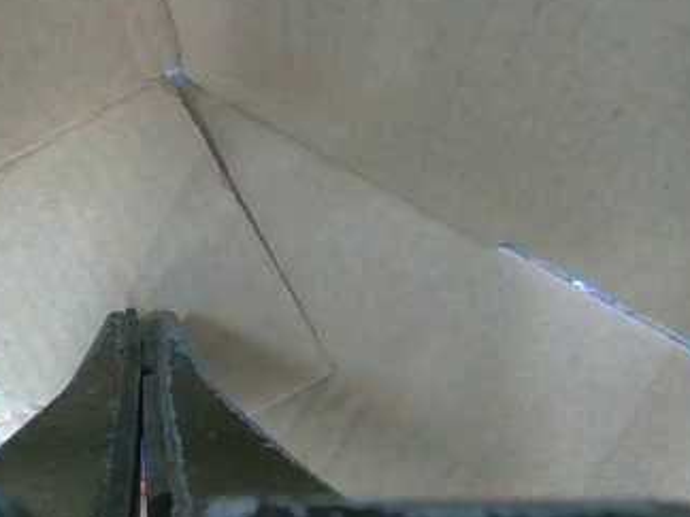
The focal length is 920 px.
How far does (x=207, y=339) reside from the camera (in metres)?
0.152

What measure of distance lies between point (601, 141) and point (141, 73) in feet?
0.250

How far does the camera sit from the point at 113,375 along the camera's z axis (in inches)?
4.31

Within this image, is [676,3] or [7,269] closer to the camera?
[676,3]

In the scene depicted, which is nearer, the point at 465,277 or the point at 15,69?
the point at 15,69

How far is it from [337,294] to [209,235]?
23 mm

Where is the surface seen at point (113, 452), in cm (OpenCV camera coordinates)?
(-2.2, 1.9, 8.7)

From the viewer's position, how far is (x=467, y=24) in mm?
99

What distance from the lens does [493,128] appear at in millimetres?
116

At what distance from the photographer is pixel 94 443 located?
0.088m

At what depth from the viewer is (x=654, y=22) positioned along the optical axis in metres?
0.085

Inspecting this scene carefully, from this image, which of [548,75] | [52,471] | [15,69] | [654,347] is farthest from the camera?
[654,347]

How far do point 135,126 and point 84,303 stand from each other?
3.1 centimetres

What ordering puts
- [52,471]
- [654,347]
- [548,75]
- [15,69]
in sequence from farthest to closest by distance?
[654,347], [15,69], [548,75], [52,471]

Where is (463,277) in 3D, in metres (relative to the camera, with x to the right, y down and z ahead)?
(0.017, 0.003, 0.150)

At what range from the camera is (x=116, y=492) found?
7.8 centimetres

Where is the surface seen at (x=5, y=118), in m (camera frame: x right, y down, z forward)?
(-0.054, -0.022, 0.138)

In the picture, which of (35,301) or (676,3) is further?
(35,301)

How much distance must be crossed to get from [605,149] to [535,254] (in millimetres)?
39

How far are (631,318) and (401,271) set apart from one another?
34mm

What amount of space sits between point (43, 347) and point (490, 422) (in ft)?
0.241

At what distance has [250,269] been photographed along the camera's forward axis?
152mm

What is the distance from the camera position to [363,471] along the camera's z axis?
0.494ft
